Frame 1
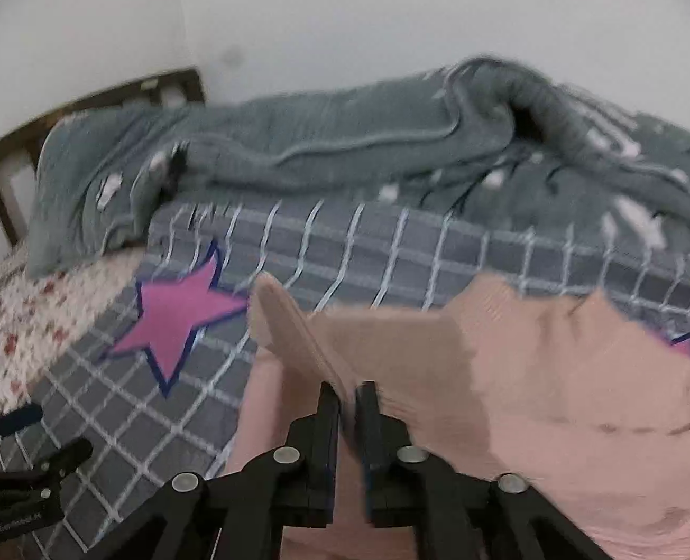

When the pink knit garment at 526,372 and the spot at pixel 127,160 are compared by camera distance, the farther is the spot at pixel 127,160.
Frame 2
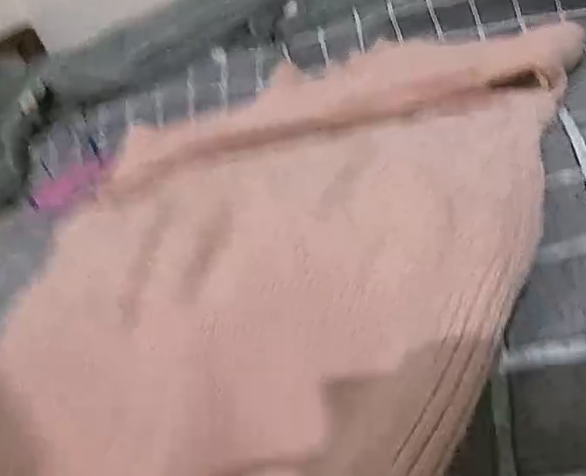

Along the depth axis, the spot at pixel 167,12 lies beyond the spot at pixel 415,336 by 59.6 centimeters.
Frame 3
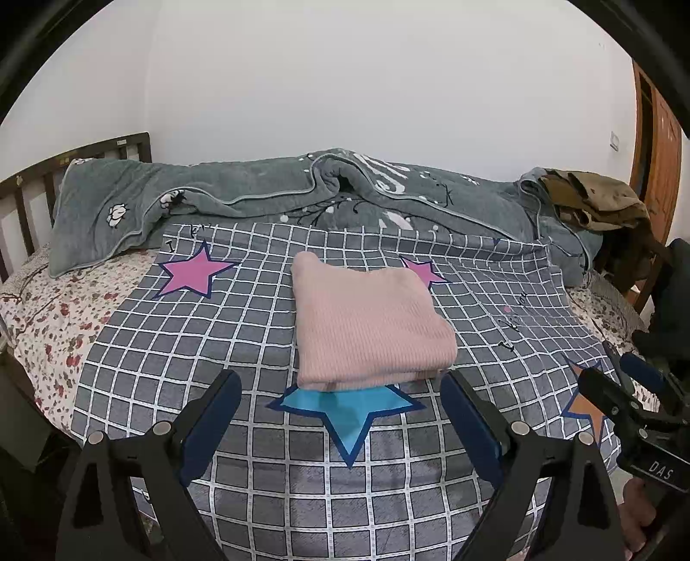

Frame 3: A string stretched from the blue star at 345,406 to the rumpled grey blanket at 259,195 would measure 51.4 centimeters.
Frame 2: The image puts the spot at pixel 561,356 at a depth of 13.6 centimeters.
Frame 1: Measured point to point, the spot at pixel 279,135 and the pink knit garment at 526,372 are 37.0 centimeters apart.
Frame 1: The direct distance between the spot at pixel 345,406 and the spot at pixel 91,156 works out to 65.2 centimeters.
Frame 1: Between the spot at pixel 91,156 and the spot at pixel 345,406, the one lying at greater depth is the spot at pixel 91,156.
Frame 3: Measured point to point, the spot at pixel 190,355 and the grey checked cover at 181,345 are 2.4 centimeters apart.
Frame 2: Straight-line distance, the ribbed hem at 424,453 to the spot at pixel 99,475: 14.1 centimeters.
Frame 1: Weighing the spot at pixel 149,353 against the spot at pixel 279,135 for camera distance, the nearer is the spot at pixel 149,353.
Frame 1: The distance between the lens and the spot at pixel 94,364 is 23.7 centimeters.
